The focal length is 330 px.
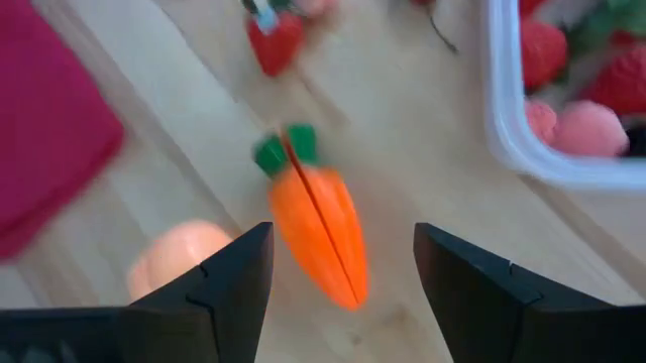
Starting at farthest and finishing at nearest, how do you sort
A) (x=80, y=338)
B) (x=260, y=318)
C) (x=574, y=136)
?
(x=574, y=136) → (x=260, y=318) → (x=80, y=338)

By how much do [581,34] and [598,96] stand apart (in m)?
0.037

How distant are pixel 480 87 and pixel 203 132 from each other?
0.551ft

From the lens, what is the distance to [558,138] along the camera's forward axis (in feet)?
0.561

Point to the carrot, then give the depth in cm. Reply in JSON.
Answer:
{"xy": [318, 227], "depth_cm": 16.3}

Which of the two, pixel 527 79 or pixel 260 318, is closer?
pixel 260 318

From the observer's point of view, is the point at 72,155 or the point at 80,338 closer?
the point at 80,338

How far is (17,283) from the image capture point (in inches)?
7.96

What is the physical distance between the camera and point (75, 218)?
0.206 m

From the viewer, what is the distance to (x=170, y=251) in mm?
166

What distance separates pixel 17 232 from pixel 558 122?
0.326m

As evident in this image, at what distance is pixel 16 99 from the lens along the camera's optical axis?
0.219 m

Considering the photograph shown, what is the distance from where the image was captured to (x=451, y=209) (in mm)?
181

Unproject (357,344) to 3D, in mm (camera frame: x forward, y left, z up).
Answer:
(177, -19, -88)

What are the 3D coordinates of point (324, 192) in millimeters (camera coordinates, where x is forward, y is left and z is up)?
(167, -1, -5)

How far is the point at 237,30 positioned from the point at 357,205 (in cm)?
13.9

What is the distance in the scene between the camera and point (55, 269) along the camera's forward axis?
0.201 m

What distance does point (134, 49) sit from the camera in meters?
0.221
